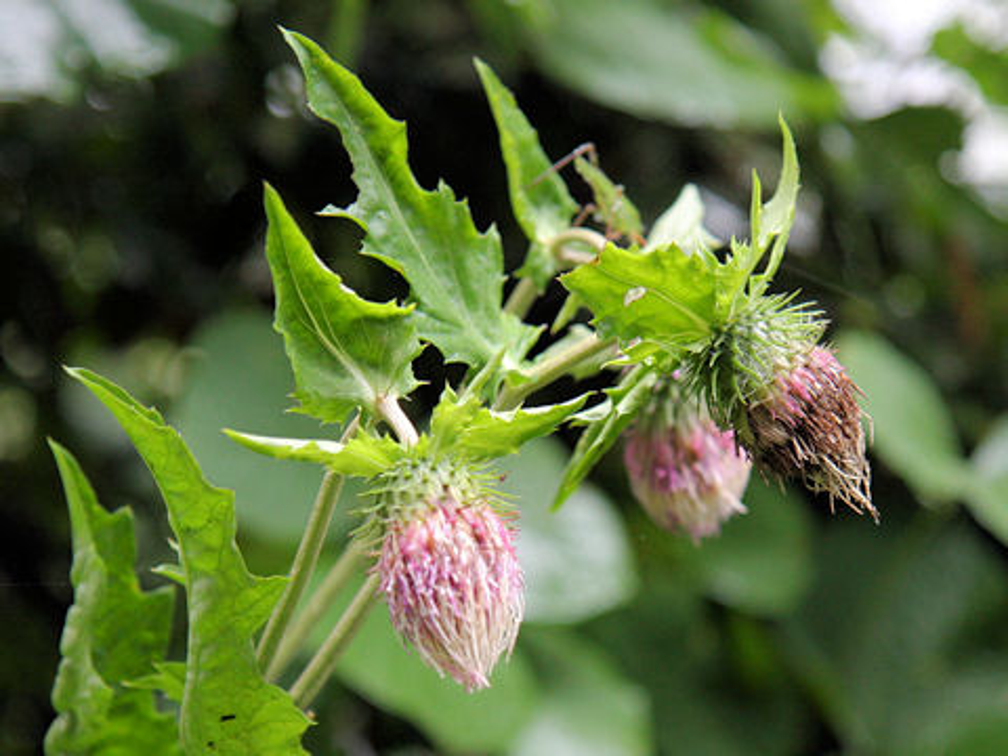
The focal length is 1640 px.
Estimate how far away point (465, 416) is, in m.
0.186
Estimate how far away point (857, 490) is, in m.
0.189
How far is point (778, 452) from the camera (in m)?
0.190
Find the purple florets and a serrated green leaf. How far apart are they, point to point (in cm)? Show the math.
Purple florets: at (454, 586), depth ~ 18.4 cm
Serrated green leaf: at (416, 225), depth ~ 20.0 cm
Gap across the image ~ 4.2 cm
Depth gap = 20.0 - 18.4 = 1.6 cm
Total distance = sqrt(gap across the image**2 + depth gap**2) = sqrt(4.2**2 + 1.6**2) = 4.5 cm
